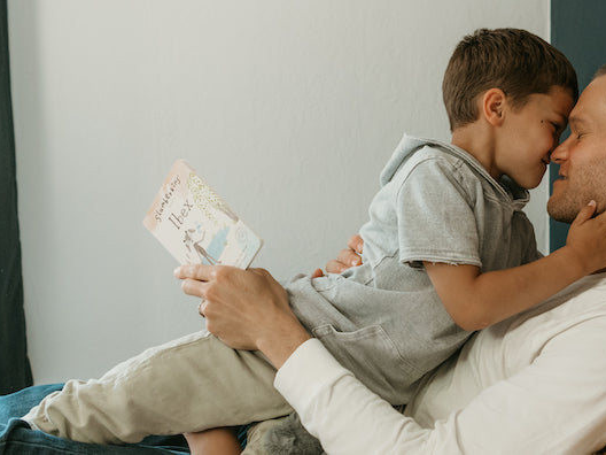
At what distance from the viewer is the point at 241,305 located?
1.27 m

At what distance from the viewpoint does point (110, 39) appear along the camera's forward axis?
2.72 metres

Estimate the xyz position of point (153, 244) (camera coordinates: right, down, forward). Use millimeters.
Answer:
(-533, 60, 2788)

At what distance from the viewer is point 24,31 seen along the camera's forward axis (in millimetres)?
2704

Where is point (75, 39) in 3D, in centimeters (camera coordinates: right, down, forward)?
(-78, -65, 272)

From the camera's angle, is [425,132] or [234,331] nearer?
[234,331]

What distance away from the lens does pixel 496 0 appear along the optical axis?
2.67m

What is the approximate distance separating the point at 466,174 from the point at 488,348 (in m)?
0.30

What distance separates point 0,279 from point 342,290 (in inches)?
68.6

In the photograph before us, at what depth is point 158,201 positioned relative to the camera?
1.38 m

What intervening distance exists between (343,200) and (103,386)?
157 cm

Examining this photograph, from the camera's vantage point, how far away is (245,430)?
1.50m

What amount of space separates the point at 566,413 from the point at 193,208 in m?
0.72

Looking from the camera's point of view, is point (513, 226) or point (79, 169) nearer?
point (513, 226)

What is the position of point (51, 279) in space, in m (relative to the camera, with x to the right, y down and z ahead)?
(-0.88, 0.19, 2.79)

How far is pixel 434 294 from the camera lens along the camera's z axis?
1.24 meters

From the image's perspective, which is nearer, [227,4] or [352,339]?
[352,339]

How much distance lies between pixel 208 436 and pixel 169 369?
14 cm

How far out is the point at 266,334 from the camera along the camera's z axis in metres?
1.23

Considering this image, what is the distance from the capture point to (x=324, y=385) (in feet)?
3.62

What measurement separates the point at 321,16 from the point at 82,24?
0.83 meters
